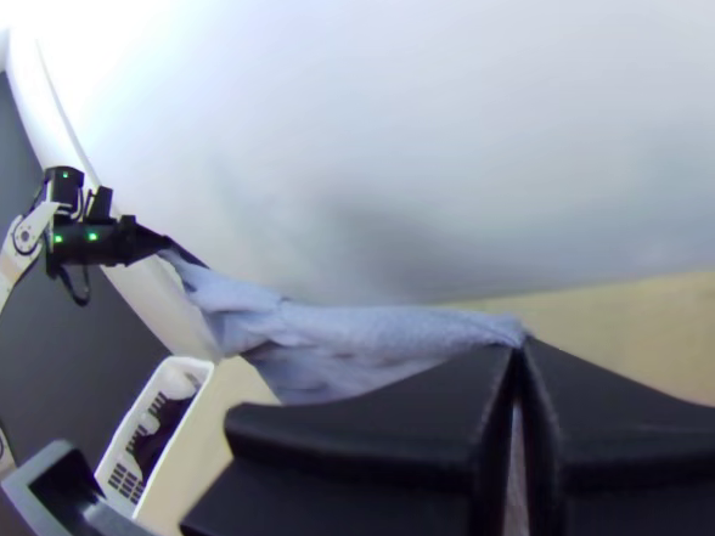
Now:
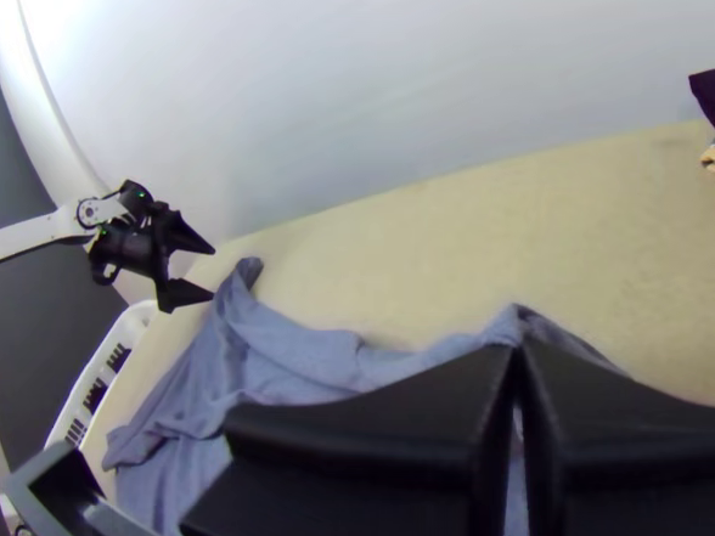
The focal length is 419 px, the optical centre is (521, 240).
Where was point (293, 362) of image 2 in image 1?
hidden
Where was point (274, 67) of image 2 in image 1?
[323, 167]
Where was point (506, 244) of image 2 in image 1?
hidden
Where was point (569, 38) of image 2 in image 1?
[623, 172]
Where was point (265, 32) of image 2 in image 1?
[312, 132]
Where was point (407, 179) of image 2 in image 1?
[460, 279]
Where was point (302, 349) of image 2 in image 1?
hidden
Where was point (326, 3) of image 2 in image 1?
[378, 115]
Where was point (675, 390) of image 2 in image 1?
hidden
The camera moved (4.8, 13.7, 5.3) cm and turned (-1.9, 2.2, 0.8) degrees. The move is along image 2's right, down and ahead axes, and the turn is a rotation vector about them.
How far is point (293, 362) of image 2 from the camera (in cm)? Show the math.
Same point in image 1: hidden, so can't triangulate
Depth by eye ≈ 29.4 cm
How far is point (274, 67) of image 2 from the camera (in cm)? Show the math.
Same point in image 1: (323, 167)
Lens distortion: too large to triangulate
Depth by eye ≈ 51.7 cm
